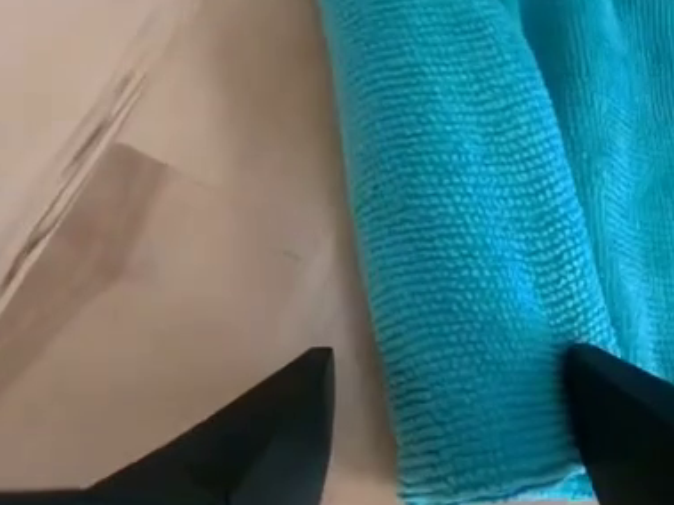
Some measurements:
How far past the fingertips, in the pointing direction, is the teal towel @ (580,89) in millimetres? ~41 millimetres
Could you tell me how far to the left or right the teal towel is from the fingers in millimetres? 31 millimetres right
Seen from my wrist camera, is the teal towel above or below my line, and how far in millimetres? 49 millimetres up
